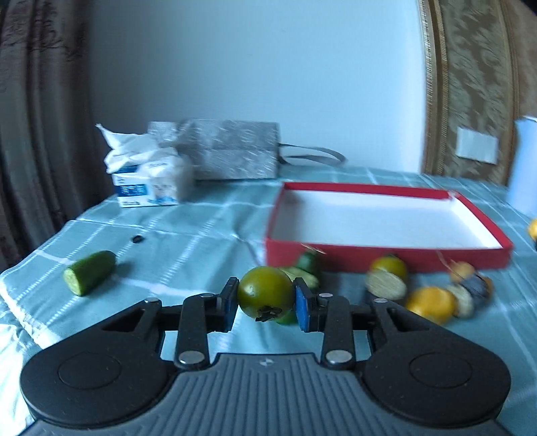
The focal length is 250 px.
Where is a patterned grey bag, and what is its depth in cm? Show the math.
Position in the image: (226, 149)
Endpoints: (246, 121), (246, 178)
Apparent span = 178 - 121 = 57 px
Real span ≈ 11.7 cm
Depth = focal length × real span / apparent span = 250 × 11.7 / 57 = 51.3 cm
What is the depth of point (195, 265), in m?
0.27
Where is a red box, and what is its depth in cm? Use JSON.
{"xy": [356, 223], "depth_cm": 33.5}
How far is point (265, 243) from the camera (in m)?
0.24
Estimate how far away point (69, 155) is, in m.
0.69
